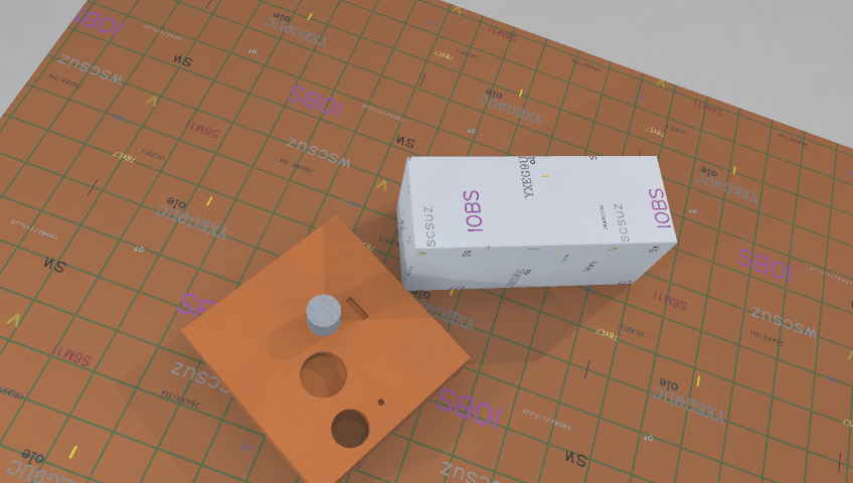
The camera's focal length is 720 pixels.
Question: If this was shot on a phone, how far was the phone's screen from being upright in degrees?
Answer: Around 65 deg

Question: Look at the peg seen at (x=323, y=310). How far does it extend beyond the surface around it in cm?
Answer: Around 2.4 centimetres

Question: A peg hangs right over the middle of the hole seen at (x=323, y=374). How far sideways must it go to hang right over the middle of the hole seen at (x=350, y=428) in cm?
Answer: Around 4.7 centimetres

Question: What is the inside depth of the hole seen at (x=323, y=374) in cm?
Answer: Around 1.3 centimetres

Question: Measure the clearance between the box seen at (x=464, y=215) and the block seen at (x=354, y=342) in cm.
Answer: Around 1.0 centimetres

